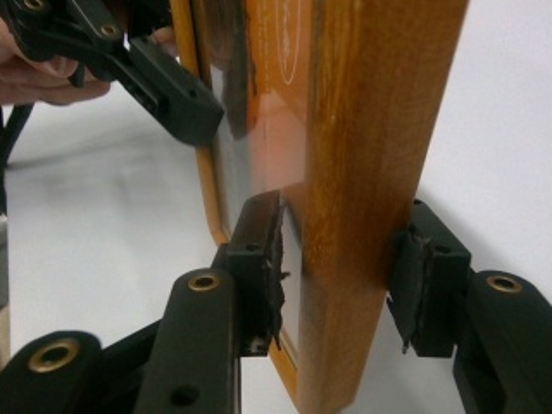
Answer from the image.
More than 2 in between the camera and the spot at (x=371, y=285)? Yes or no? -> yes
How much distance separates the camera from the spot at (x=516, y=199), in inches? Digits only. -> 8.0
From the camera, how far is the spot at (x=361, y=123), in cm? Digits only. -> 6.3
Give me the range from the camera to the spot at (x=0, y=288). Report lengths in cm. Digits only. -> 97.8
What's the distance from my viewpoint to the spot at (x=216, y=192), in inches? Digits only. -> 7.6
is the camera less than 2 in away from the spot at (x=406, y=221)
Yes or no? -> no
